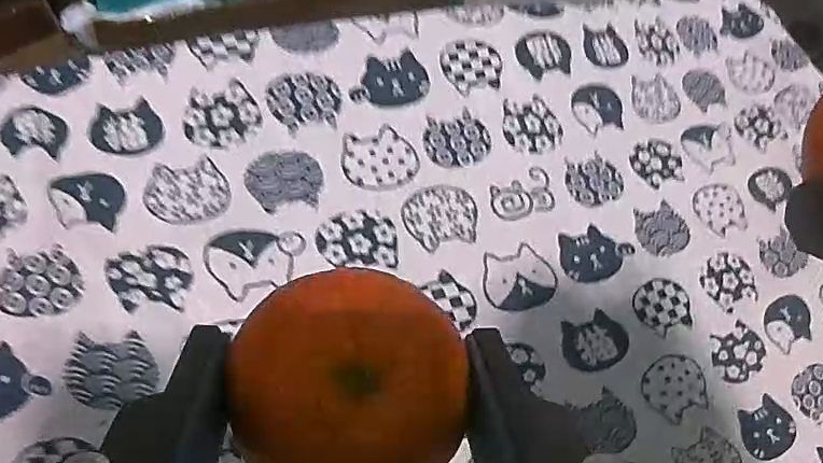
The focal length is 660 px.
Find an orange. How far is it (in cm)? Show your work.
Pixel: (347, 366)
Opposite edges: (227, 389), (465, 389)
Size in the image = 465 - 227 = 238 px
Actual size ~ 3.8 cm
Distance = focal length * actual size / size in the image = 660 * 3.8 / 238 = 10.5 cm
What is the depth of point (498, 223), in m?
0.346
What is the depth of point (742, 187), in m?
0.378
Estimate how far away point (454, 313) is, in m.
0.312
